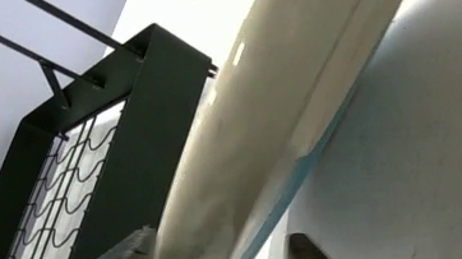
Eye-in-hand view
<question>How far ahead of the fingertips, along the approach axis, is the rack near [84, 179]?
[A] 0.498 m
[B] 1.018 m
[C] 2.081 m
[D] 0.243 m</question>
<answer>[D]</answer>
<question>How far do I need to slide sideways to line up with the rack near [84, 179]?
[A] 0.151 m to the right
[B] 0.151 m to the left</question>
<answer>[B]</answer>
